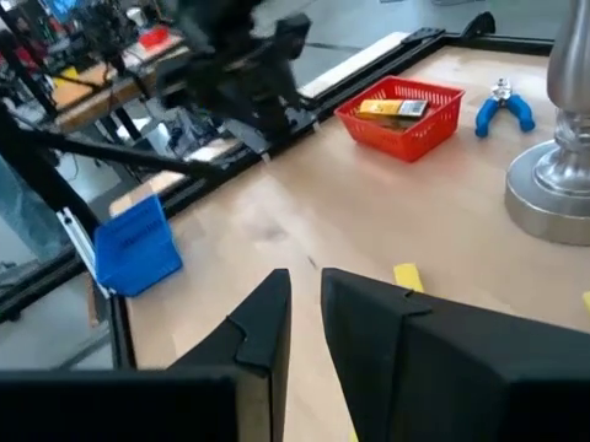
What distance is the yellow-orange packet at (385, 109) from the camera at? The camera is 58.1 centimetres from the yellow-orange packet at (385, 109).
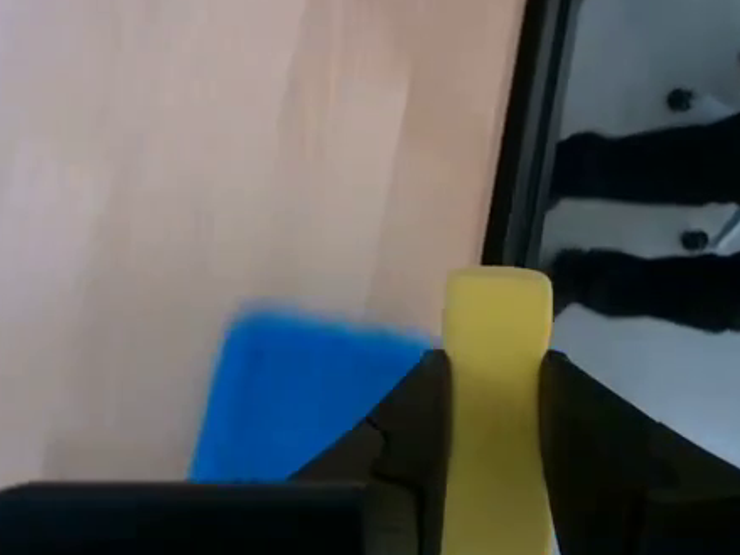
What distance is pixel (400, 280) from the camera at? The camera is 22.8 centimetres from pixel (400, 280).
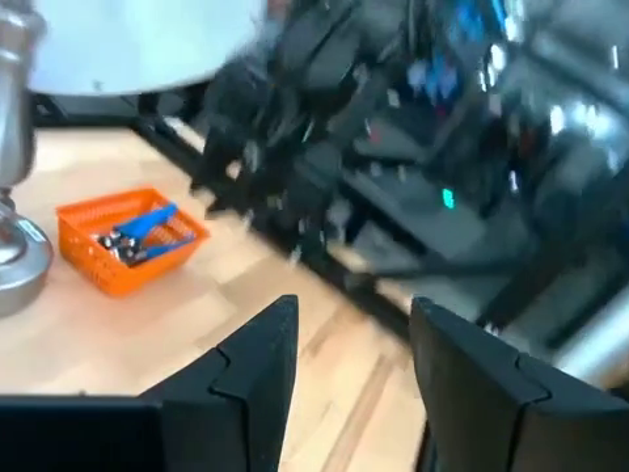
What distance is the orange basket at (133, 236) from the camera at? The camera is 50.3 centimetres from the orange basket at (133, 236).
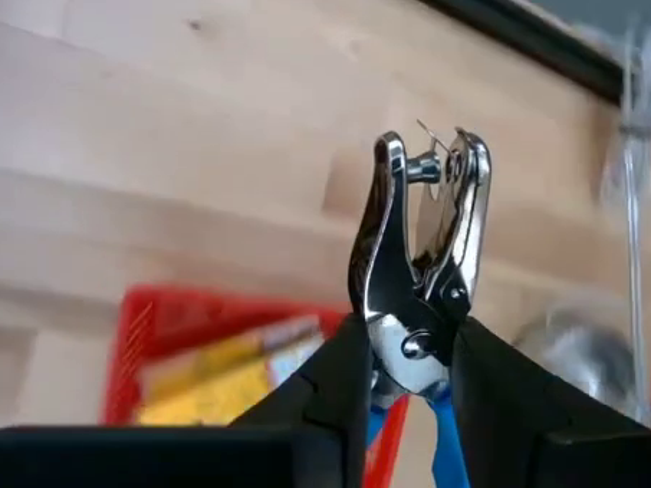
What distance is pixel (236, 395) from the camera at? The camera is 23.8 centimetres from pixel (236, 395).
